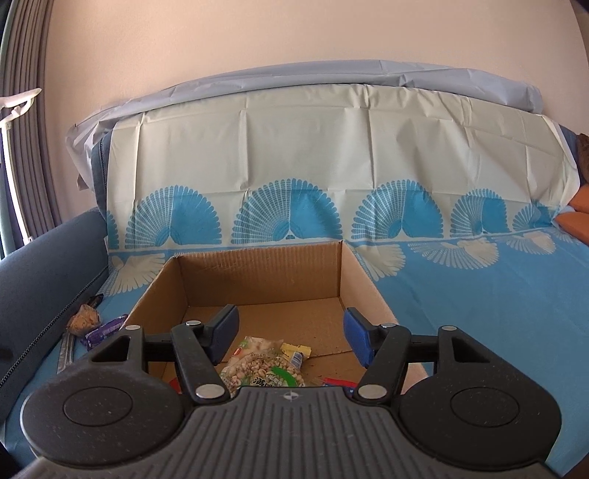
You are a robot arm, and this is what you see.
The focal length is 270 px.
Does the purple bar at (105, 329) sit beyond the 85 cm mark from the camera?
No

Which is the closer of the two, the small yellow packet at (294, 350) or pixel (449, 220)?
The small yellow packet at (294, 350)

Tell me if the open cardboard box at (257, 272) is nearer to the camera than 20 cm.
No

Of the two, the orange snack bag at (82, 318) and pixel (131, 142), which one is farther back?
Pixel (131, 142)

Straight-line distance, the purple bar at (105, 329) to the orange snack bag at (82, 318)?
Approx. 5.9 cm

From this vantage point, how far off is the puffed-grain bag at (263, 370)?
Approx. 27.5 cm

